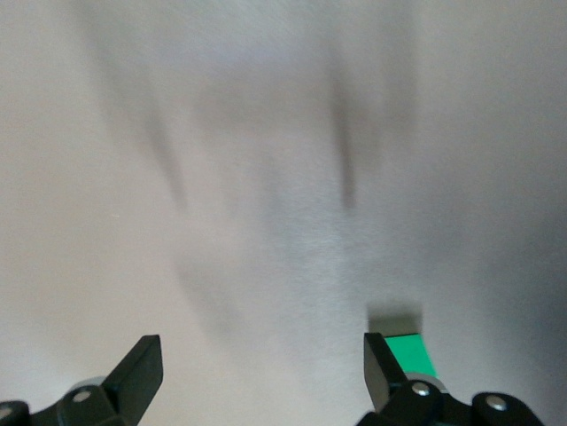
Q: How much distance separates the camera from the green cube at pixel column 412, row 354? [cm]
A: 21.2 cm
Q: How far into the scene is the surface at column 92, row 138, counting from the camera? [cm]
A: 17.7 cm
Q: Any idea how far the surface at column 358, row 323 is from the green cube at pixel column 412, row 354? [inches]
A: 1.5 in
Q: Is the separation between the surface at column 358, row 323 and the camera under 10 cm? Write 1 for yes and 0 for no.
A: 0
